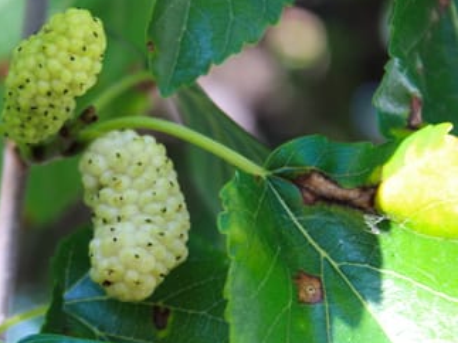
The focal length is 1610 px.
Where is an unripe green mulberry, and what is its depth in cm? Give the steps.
Location: (133, 214)
Edges: (125, 131), (141, 299)
Apparent size = √((141 − 125)² + (299 − 131)²) = 169 px
Physical size ≈ 2.4 cm
Depth = focal length × physical size ÷ apparent size = 1610 × 2.4 ÷ 169 = 22.9 cm
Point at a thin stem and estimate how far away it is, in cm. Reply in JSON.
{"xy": [3, 244], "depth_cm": 25.3}
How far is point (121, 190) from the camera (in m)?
0.226
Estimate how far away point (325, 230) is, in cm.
22.4
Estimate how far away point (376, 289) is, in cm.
21.8
